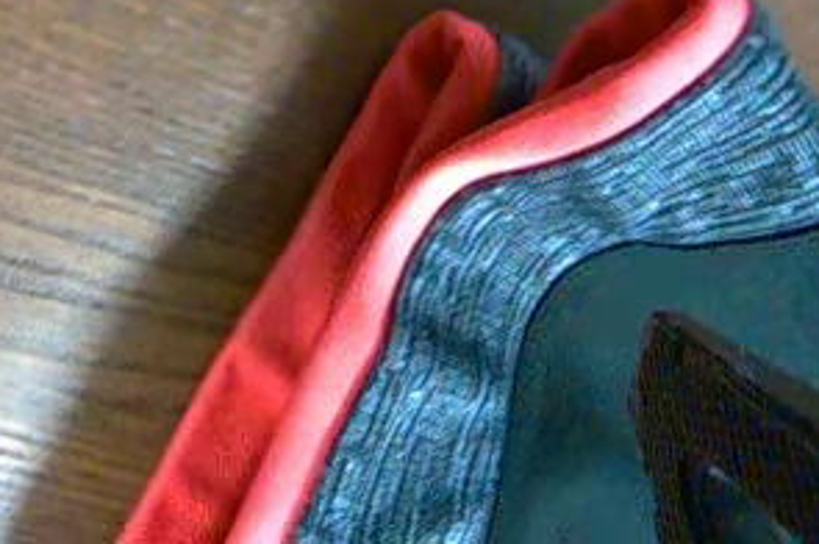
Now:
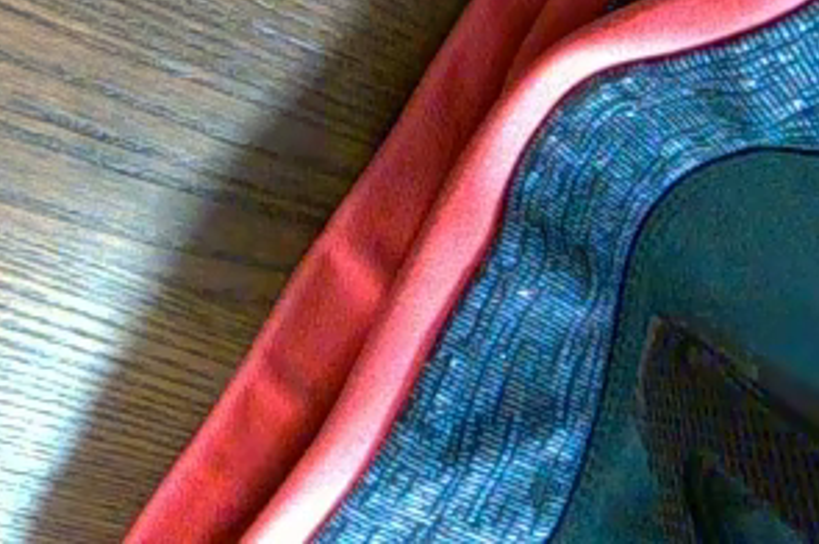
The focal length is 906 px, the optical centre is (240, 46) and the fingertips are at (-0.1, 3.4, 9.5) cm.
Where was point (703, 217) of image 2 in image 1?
[587, 308]
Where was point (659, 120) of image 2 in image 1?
[534, 222]
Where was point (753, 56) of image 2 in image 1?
[605, 167]
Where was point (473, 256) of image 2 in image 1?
[365, 362]
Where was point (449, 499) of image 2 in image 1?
out of view
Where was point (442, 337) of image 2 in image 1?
[338, 442]
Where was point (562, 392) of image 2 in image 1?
[458, 487]
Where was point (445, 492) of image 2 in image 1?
out of view
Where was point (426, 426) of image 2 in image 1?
[325, 530]
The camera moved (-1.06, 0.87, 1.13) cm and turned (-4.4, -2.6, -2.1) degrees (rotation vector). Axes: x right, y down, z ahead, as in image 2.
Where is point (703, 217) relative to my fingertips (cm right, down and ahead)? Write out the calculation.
In image 1: (587, 308)
Lens distortion: small
Corrected for the turn = (587, 308) rotated by (4.4, 2.6, 2.1) degrees = (619, 251)
Disparity in x = 619 − 703 = -84 px
Pixels from centre = 619 − 240 = 379 px
Depth = (focal length × move right − pixels from centre × move ahead) / disparity = (906 × (-1.06) − 379 × 1.13) / (-84) = (-960.36 − 428.27) / (-84) = -1388.63 / (-84) = 16.5 cm
Right of the camera = (x − centre x) × depth / focal length = (703 − 240) × 16.5 / 906 = 8.4 cm
Down from the camera = (y − centre y) × depth / focal length = (217 − 46) × 16.5 / 906 = 3.1 cm
From the fingertips = (right, down, depth) − fingertips = (8.4, 3.1, 16.5) − (-0.1, 3.4, 9.5) = (8.5, -0.3, 7.0) cm
Between the fingers? no
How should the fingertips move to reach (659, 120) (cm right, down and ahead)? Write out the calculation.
In image 1: (534, 222)
Lens distortion: small
Corrected for the turn = (534, 222) rotated by (4.4, 2.6, 2.1) degrees = (571, 164)
Disparity in x = 571 − 659 = -88 px
Pixels from centre = 571 − 240 = 331 px
Depth = (focal length × move right − pixels from centre × move ahead) / disparity = (906 × (-1.06) − 331 × 1.13) / (-88) = (-960.36 − 374.03) / (-88) = -1334.39 / (-88) = 15.2 cm
Right of the camera = (x − centre x) × depth / focal length = (659 − 240) × 15.2 / 906 = 7.0 cm
Down from the camera = (y − centre y) × depth / focal length = (120 − 46) × 15.2 / 906 = 1.2 cm
From the fingertips = (right, down, depth) − fingertips = (7.0, 1.2, 15.2) − (-0.1, 3.4, 9.5) = (7.1, -2.2, 5.7) cm
Between the fingers? no
